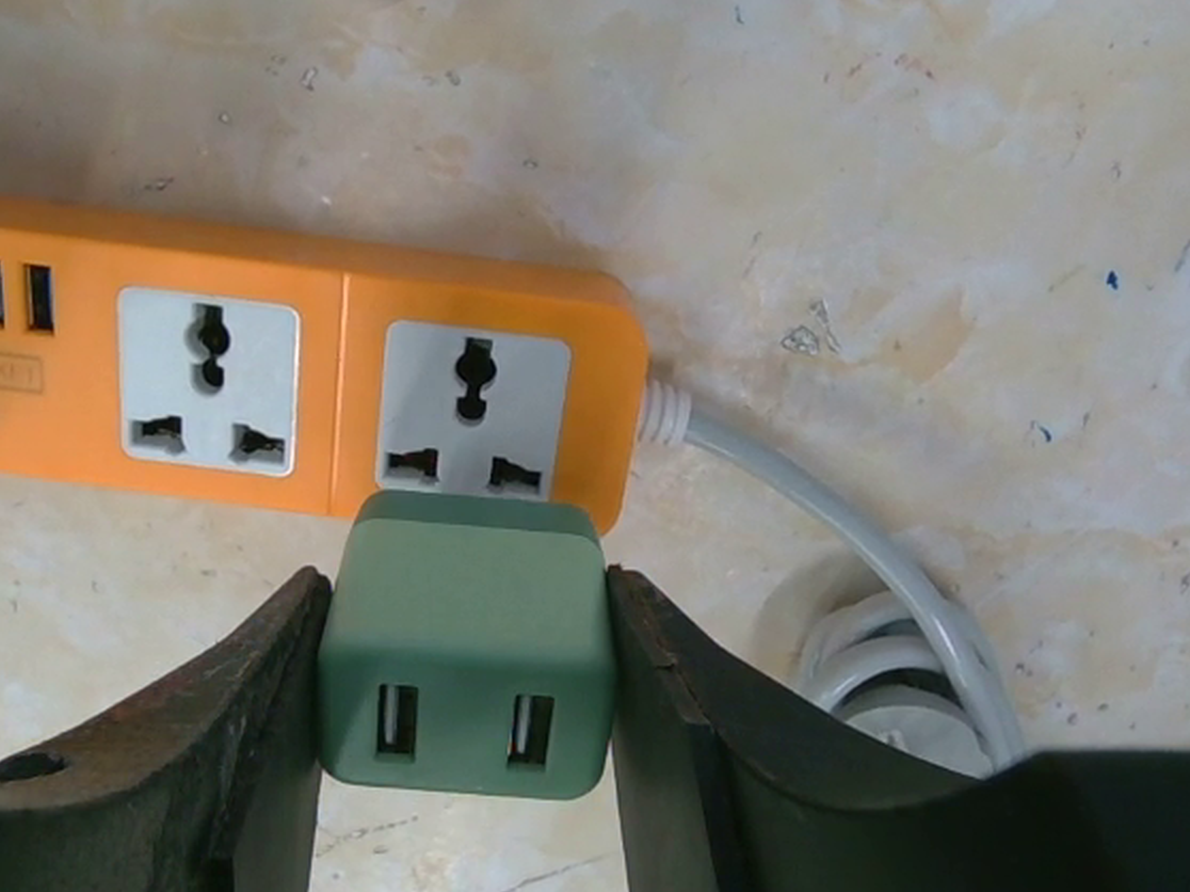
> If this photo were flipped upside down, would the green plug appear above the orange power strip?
Yes.
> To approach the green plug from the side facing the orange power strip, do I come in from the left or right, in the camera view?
Left.
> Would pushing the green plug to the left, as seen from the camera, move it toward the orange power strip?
Yes.
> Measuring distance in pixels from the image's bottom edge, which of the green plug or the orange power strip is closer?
The green plug.
